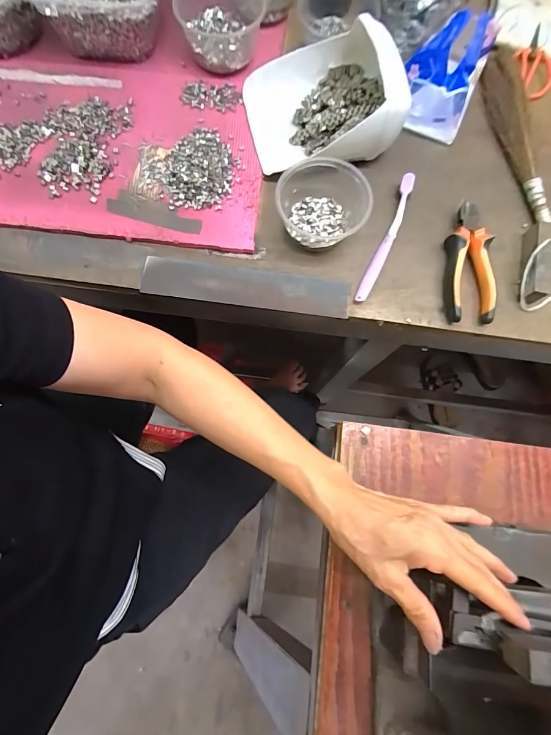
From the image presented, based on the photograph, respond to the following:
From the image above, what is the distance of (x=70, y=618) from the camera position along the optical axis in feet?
0.789

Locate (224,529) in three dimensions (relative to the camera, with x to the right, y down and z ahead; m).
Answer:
(-0.079, 0.242, 0.503)

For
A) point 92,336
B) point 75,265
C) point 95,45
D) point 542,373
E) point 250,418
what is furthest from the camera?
point 542,373

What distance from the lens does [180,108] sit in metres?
0.481

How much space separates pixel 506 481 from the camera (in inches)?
16.68

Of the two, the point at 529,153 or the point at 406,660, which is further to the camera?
the point at 529,153

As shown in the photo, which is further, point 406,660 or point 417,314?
point 417,314

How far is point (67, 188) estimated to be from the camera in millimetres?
431

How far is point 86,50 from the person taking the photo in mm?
475

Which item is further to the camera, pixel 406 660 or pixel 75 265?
pixel 75 265

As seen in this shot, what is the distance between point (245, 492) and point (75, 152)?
0.514m

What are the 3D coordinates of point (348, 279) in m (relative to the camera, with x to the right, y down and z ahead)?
(0.086, -0.106, 0.438)

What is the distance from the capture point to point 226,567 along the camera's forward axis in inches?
38.59

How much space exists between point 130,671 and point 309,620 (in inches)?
19.24

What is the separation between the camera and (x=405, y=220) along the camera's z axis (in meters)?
0.463

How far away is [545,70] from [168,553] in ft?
2.855

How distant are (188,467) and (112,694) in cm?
79.3

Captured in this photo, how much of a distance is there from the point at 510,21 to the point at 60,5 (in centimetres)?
60.0

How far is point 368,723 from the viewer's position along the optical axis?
341 mm

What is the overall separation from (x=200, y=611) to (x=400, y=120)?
1.143 meters

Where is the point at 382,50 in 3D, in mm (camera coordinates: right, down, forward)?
(126, -384, 452)

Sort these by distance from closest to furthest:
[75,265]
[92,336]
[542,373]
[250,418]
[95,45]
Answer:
[92,336], [250,418], [75,265], [95,45], [542,373]

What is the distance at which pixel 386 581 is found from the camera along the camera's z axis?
10.59 inches
